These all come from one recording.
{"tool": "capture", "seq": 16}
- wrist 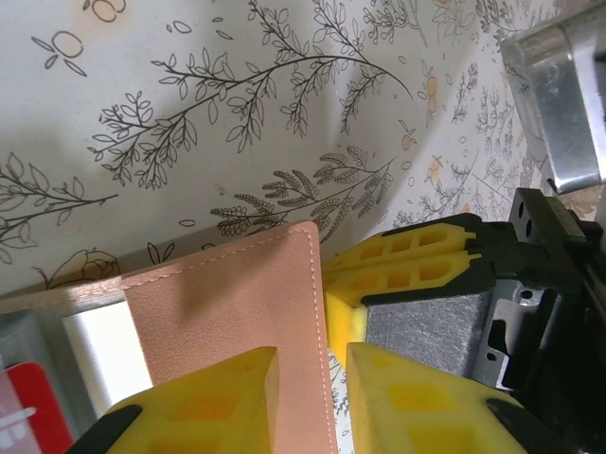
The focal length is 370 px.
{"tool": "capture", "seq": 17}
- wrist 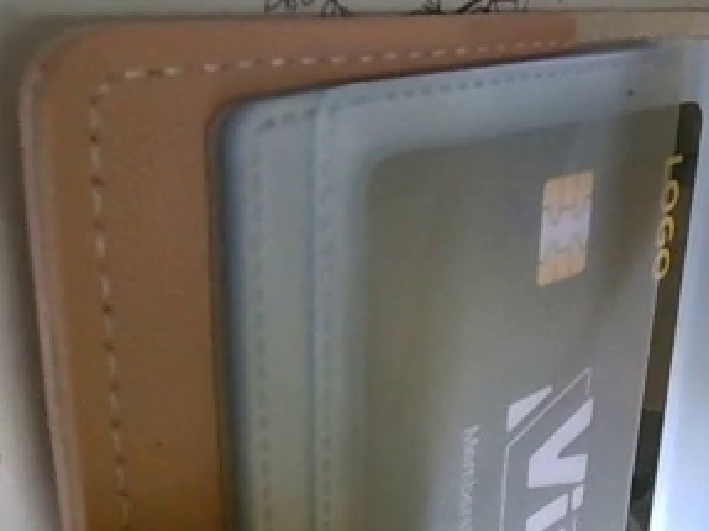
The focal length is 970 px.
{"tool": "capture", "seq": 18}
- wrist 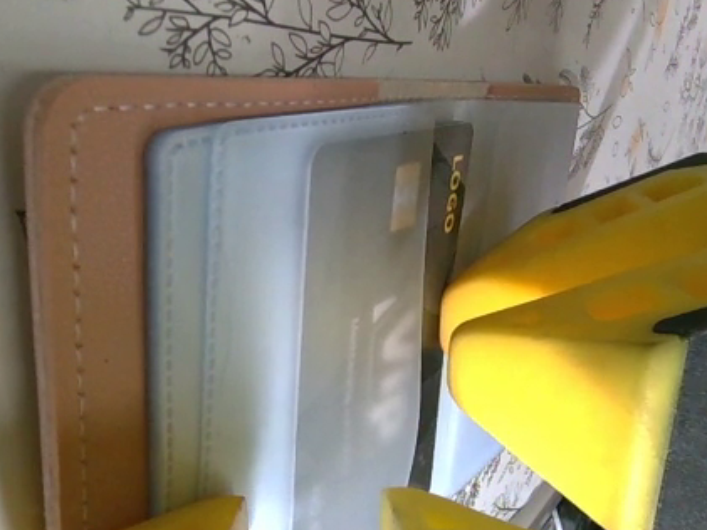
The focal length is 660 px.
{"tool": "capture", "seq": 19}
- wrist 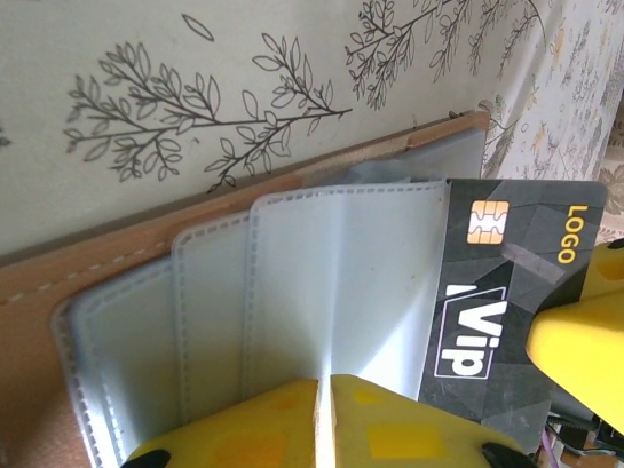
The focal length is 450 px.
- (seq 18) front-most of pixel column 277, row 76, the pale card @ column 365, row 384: Pixel column 277, row 76.
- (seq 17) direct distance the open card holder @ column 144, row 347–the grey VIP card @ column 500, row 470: 5 cm.
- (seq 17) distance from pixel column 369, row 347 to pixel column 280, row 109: 2 cm.
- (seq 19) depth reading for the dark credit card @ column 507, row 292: 12 cm.
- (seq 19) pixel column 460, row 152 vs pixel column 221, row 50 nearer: Pixel column 221, row 50.
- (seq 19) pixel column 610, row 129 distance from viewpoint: 51 cm.
